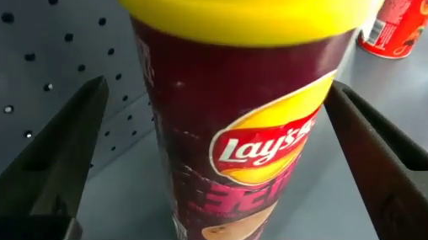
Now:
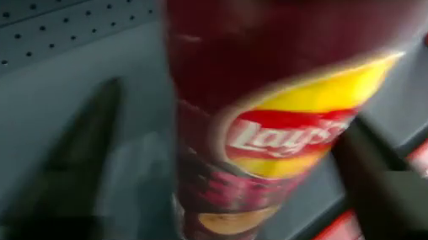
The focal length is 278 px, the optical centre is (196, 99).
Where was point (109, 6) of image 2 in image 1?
[127, 115]
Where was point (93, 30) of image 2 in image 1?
[112, 148]
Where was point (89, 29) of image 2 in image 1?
[108, 149]
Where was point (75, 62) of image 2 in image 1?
[101, 199]
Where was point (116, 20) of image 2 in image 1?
[136, 128]
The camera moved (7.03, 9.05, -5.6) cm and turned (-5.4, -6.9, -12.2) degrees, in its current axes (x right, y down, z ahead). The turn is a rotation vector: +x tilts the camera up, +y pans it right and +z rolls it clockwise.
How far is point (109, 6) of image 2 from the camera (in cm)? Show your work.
Match in image 1: (127, 115)
Lens distortion: small
Corrected for the turn = (127, 115) rotated by (5.4, 6.9, 12.2) degrees = (162, 78)
Disparity in y = 78 − 6 = 72 px
Pixels from centre = 78 − 99 = -21 px
Depth = (focal length × move down − pixels from centre × move ahead) ÷ disparity = (278 × 9.05 − (-21) × (-5.6)) ÷ 72 = (2515.9 − 117.6) ÷ 72 = 2398.3 ÷ 72 = 33.3 cm
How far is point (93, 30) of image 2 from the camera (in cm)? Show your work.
Match in image 1: (112, 148)
Lens distortion: small
Corrected for the turn = (112, 148) rotated by (5.4, 6.9, 12.2) degrees = (142, 106)
Disparity in y = 106 − 30 = 76 px
Pixels from centre = 106 − 99 = 7 px
Depth = (focal length × move down − pixels from centre × move ahead) ÷ disparity = (278 × 9.05 − 7 × (-5.6)) ÷ 76 = (2515.9 − (-39.2)) ÷ 76 = 2555.1 ÷ 76 = 33.6 cm
